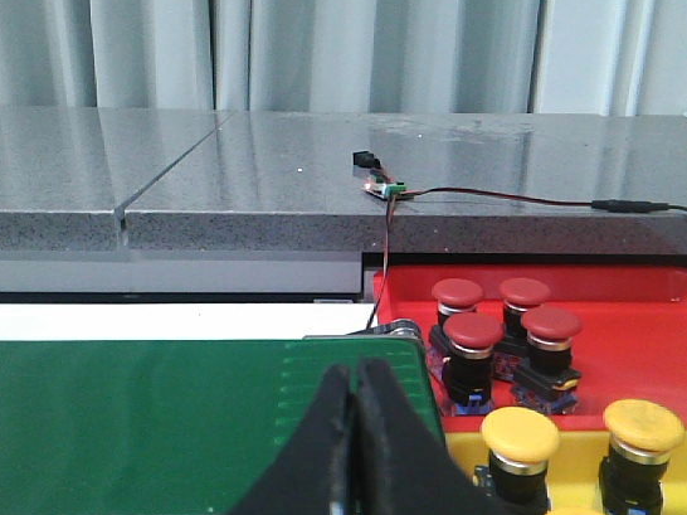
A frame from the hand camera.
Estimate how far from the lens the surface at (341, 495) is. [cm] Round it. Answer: The surface at (341, 495) sits about 7 centimeters away.
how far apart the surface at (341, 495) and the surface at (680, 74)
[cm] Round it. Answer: Approximately 129 centimeters.
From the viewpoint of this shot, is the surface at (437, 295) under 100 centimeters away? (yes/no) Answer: Yes.
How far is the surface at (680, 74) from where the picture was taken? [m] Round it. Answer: It's about 1.14 meters away.
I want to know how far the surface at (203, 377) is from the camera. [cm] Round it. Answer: The camera is 36 centimeters from the surface at (203, 377).
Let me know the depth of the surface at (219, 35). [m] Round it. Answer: 1.13 meters from the camera.
